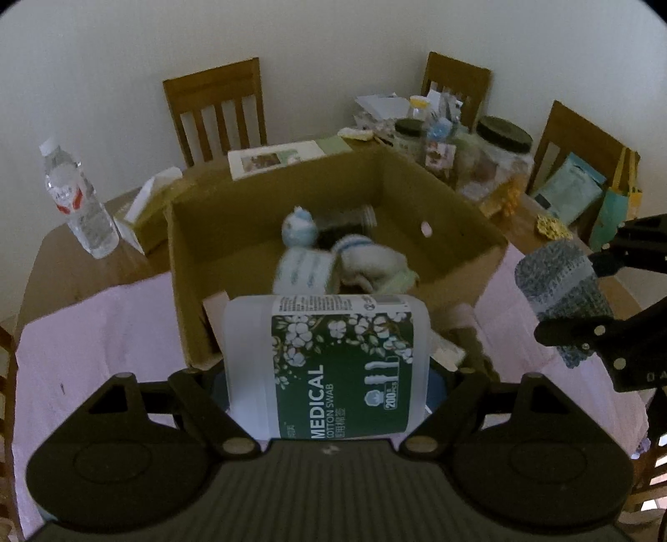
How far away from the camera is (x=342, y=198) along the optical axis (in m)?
0.41

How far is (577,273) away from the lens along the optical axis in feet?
0.47

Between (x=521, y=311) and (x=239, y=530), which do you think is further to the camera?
(x=521, y=311)

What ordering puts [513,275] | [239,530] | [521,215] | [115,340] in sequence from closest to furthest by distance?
[239,530]
[115,340]
[513,275]
[521,215]

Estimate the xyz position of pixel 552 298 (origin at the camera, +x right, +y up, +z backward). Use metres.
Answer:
(0.135, -0.011, -0.153)

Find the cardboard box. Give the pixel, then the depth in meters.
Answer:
[334, 217], 0.375 meters

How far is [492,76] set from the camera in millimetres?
960

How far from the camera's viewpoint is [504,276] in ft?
1.19

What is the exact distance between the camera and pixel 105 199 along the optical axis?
106.4 cm

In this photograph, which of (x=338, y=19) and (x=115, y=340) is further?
(x=338, y=19)

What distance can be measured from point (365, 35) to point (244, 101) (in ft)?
2.02

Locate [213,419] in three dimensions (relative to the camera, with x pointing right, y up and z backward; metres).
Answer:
(-0.029, -0.035, -0.068)

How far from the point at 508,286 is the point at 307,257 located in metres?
0.26

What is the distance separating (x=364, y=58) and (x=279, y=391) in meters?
1.47

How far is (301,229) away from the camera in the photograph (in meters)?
0.36

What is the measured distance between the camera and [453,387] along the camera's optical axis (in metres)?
0.10

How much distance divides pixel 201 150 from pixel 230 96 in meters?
0.25

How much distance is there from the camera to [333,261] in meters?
0.28

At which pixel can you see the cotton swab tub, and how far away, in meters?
[329,359], 0.107 meters
